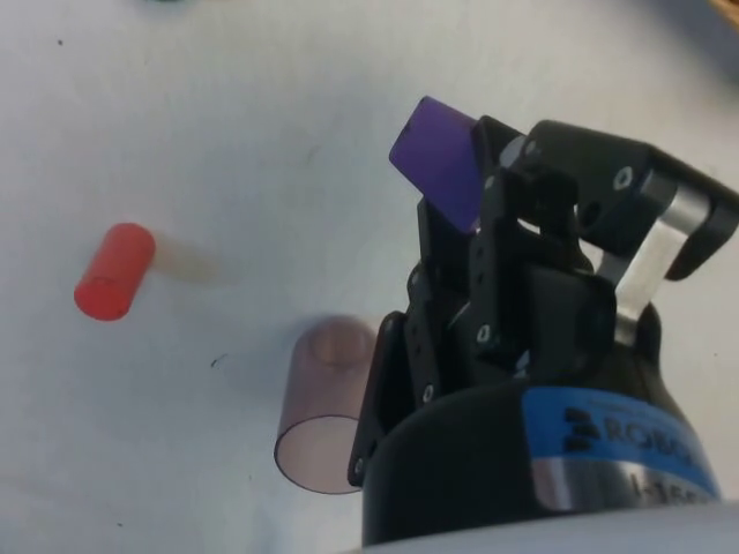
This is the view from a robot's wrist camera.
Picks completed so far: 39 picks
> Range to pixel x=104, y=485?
22.3 inches
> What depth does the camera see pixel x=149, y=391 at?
19.8 inches
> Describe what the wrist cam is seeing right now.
A black robot gripper with a blue label reaches in from the lower right over a whitish surface, with a purple block at its fingertips. A translucent pinkish cup lies beside the gripper, and a red cylinder is off to the left. Bits of other items are cut off at the top edge.
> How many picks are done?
39 picks
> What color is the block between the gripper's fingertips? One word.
Purple
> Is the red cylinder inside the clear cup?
No, it's outside the cup.
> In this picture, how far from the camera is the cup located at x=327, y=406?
15.2 inches
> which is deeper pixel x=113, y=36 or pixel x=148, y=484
pixel x=148, y=484
